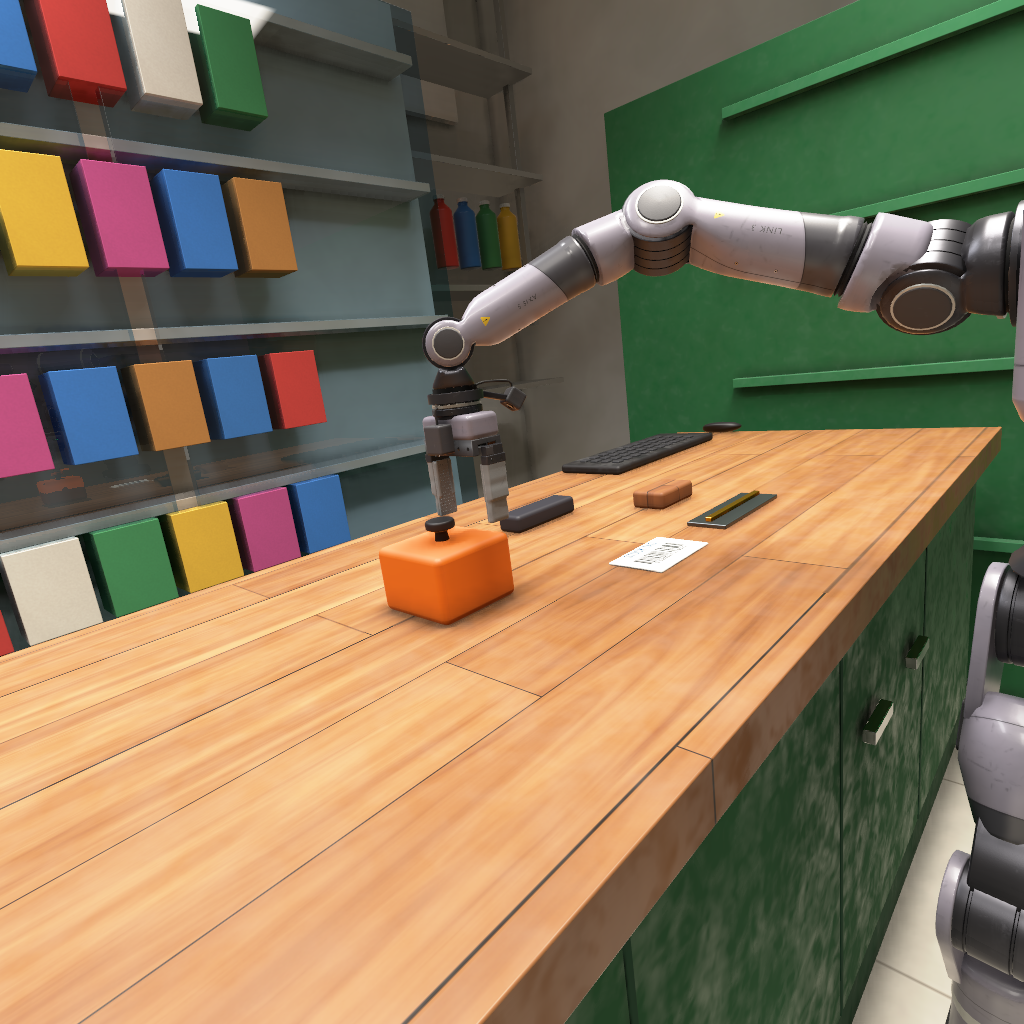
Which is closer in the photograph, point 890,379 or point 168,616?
point 168,616

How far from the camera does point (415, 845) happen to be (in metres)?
0.42

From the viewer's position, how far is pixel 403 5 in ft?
9.57

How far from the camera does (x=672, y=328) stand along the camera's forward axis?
226.5 cm

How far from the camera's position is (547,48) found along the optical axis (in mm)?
3087

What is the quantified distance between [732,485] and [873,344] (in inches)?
36.06

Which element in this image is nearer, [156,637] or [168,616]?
[156,637]

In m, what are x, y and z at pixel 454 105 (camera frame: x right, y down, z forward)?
(-0.293, -2.069, 3.176)

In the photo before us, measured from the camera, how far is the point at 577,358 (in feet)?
11.27

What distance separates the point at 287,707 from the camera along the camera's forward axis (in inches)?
24.80

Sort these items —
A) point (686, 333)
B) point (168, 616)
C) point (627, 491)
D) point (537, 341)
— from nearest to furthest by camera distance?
point (168, 616)
point (627, 491)
point (686, 333)
point (537, 341)

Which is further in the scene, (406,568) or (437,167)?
(437,167)

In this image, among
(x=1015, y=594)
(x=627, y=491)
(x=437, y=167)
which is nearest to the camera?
(x=1015, y=594)

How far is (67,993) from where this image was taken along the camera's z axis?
347 mm

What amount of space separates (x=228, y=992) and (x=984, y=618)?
2.756 ft

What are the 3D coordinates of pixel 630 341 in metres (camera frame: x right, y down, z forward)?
(0.455, -0.655, 2.396)

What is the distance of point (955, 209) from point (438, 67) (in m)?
2.14

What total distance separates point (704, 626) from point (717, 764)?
0.23 m

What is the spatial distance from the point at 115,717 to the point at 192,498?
3.903 feet

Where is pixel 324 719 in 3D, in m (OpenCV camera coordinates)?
(-0.180, 0.199, 0.598)

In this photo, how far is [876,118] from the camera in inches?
67.20

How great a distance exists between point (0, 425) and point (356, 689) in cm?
127.3

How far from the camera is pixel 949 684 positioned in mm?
1513
